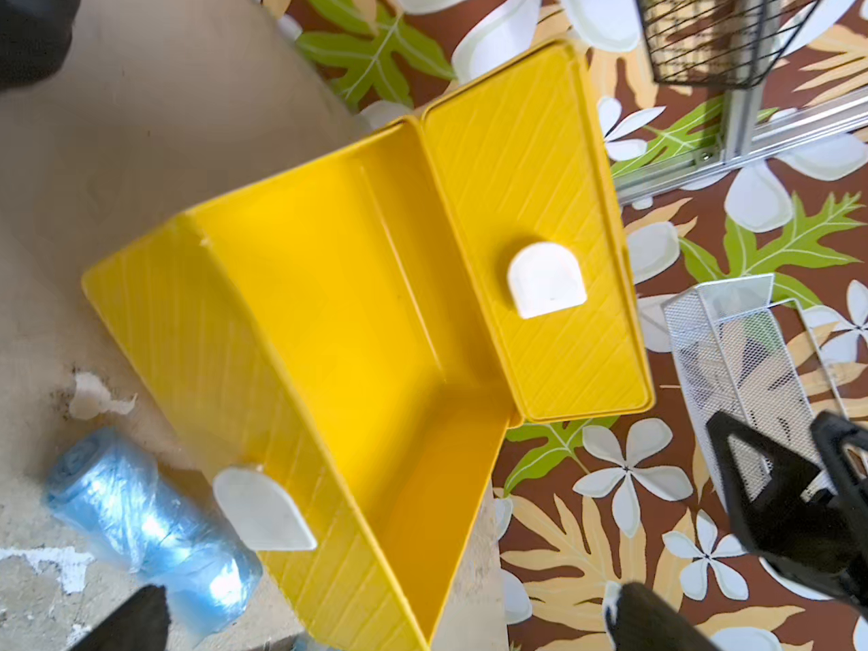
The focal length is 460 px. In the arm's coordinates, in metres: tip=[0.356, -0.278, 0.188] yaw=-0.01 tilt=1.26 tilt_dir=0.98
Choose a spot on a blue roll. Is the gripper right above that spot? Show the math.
Blue roll: at (146, 528)
Going straight down, the gripper lands at: (3, 601)
Error right in the picture ≈ 0.029 m
Error up in the picture ≈ 0.026 m
Picture right, in the arm's axes = (cos(yaw), sin(yaw)) = (cos(-0.01), sin(-0.01)) = (1.000, -0.010)
Picture up, in the arm's axes = (-sin(yaw), cos(yaw)) = (0.010, 1.000)
Move = error right · picture right + error up · picture up = 0.029 · (1.000, -0.010) + 0.026 · (0.010, 1.000) = (0.029, 0.026) m
Goal = tip + move = (0.356, -0.278) + (0.029, 0.026) = (0.385, -0.252) m
Distance to move = √(0.029² + 0.026²) = 0.039 m
Lined up (within 0.02 m)? 0.039 ≥ 0.02, so no
